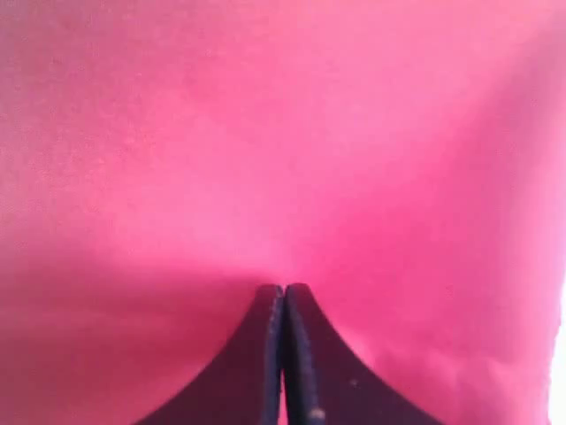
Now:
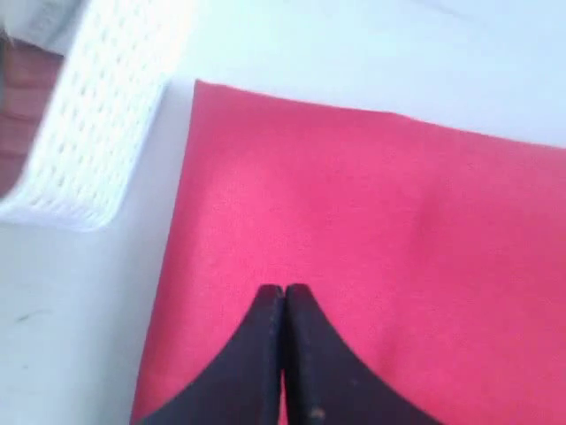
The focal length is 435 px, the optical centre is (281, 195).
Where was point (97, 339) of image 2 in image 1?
out of view
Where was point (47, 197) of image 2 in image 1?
out of view
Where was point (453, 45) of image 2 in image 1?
out of view
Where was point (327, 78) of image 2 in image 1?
out of view
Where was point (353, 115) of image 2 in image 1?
out of view
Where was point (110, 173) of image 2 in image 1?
out of view
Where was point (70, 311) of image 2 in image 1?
out of view
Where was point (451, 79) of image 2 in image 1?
out of view
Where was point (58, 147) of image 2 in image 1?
out of view
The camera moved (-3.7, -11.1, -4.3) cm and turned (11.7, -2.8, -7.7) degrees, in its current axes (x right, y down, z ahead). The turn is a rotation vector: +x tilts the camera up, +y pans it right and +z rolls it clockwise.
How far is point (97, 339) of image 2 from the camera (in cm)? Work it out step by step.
Same point in image 1: out of view, so can't triangulate
Depth by eye ≈ 18.9 cm
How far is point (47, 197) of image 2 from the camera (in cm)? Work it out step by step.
Same point in image 1: out of view, so can't triangulate
Depth by eye ≈ 13.6 cm
